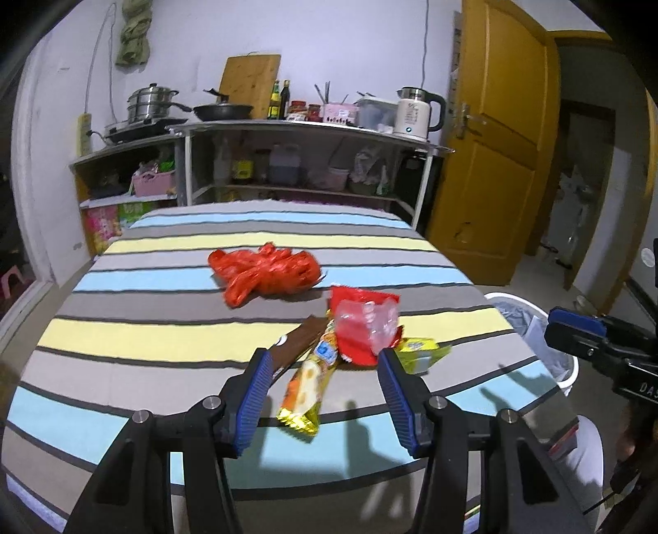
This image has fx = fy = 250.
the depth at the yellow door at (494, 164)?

0.962 metres

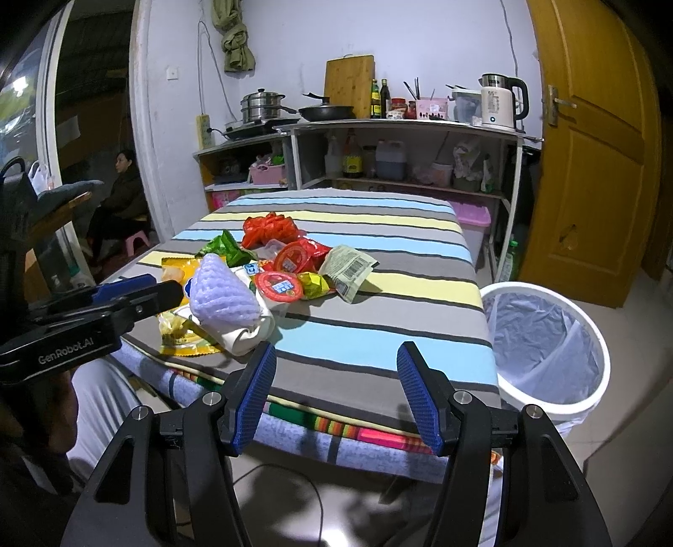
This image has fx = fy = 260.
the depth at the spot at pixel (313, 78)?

1.244 metres

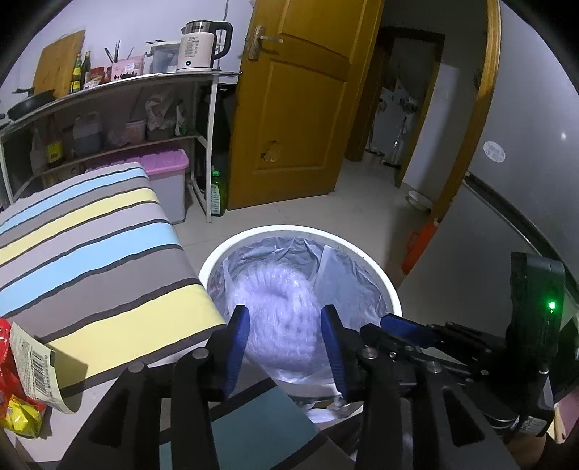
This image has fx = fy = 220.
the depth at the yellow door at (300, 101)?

0.953 metres

